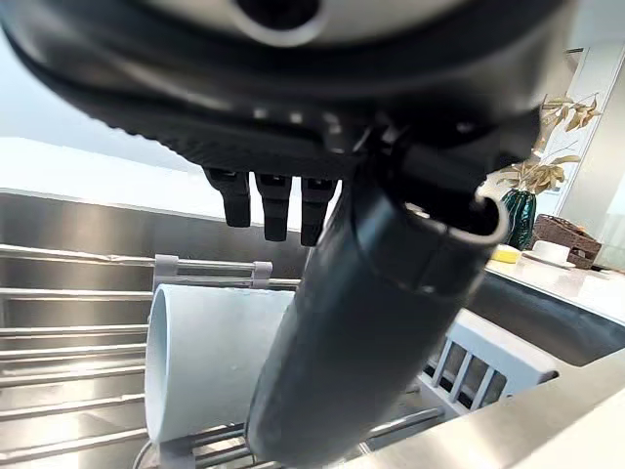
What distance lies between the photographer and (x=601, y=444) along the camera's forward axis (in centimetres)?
14.3

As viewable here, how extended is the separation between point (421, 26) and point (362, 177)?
2.8 centimetres

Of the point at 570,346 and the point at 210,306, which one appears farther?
the point at 570,346

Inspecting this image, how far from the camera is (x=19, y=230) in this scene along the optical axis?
11.10 inches

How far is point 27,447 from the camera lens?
0.481 ft

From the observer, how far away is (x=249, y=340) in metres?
0.15

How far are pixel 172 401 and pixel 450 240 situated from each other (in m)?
0.14

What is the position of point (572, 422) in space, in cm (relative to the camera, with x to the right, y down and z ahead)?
(12.8, 9.1, 15.1)

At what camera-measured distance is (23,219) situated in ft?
0.94

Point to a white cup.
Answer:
(210, 366)

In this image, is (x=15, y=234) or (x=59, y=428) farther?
(x=15, y=234)

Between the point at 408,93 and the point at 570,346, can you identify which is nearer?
the point at 408,93

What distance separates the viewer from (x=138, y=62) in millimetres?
44

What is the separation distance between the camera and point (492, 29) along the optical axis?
41 millimetres

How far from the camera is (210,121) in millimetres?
54

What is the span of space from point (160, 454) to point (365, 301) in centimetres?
12.9

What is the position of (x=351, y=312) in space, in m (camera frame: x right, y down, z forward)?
(0.006, 0.016, 0.069)

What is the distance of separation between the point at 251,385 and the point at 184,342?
4.0 cm
